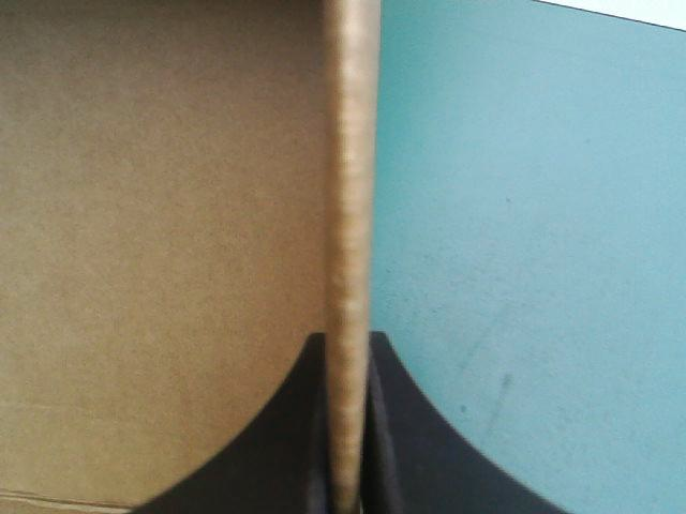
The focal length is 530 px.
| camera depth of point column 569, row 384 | 39 cm. |
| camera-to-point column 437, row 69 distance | 51 cm. |
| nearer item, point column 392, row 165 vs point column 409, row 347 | Point column 409, row 347. |
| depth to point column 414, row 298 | 43 cm. |
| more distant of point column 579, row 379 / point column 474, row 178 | Point column 474, row 178. |
